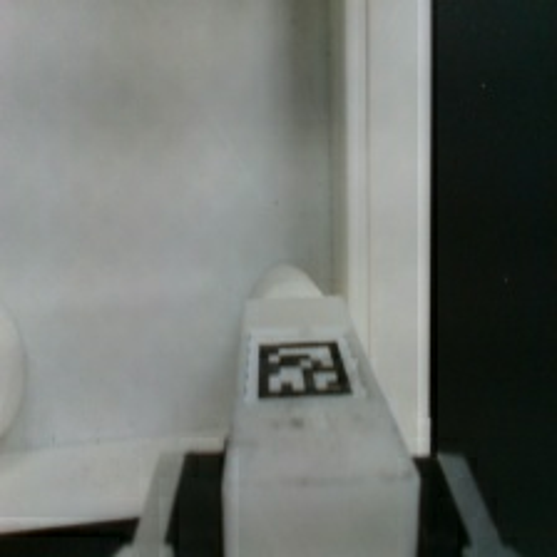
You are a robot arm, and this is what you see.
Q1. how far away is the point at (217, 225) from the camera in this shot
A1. roughly 14.9 cm

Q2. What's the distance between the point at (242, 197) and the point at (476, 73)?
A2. roughly 9.7 cm

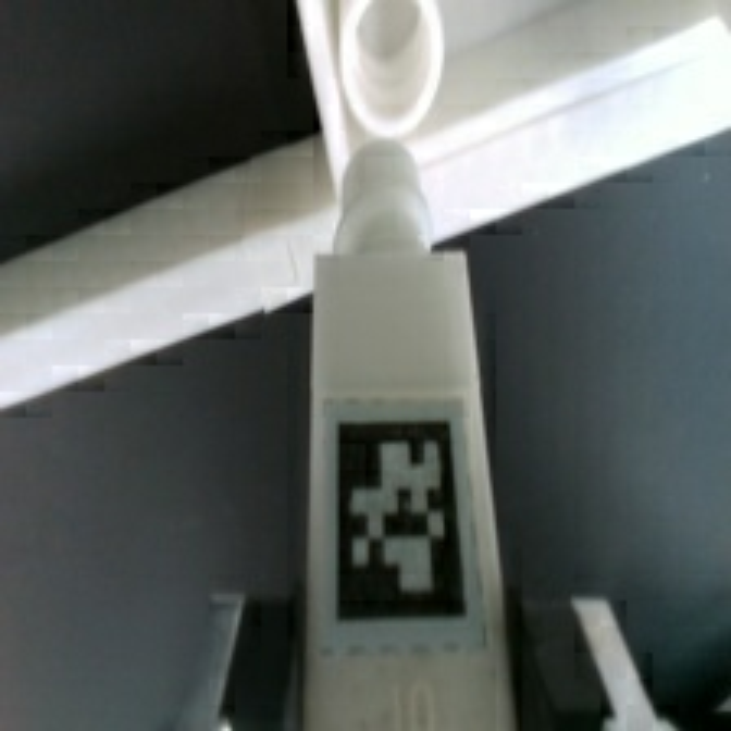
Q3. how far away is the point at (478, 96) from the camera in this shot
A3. roughly 18.1 cm

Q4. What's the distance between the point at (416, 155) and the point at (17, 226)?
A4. roughly 17.1 cm

